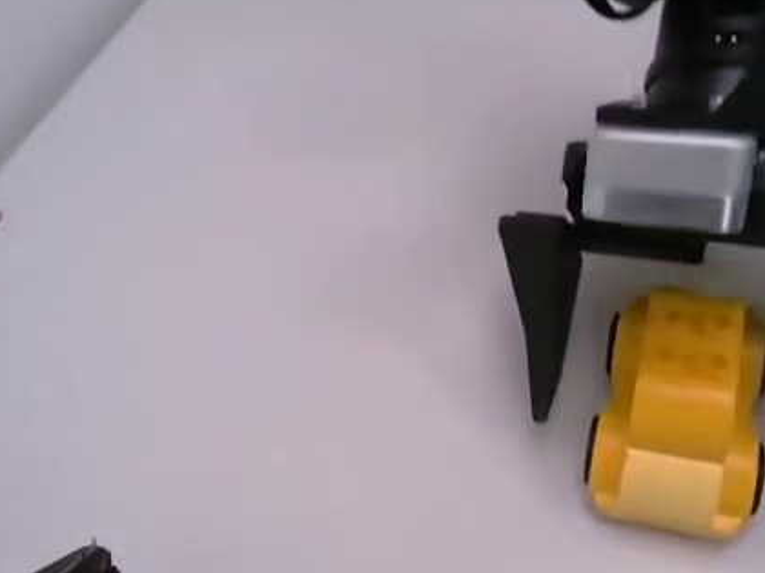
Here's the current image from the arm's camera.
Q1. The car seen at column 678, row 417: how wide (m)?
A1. 0.05 metres.

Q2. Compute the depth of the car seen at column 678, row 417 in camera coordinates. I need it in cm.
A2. 24 centimetres.

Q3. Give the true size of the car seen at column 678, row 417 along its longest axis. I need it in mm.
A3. 86 millimetres.

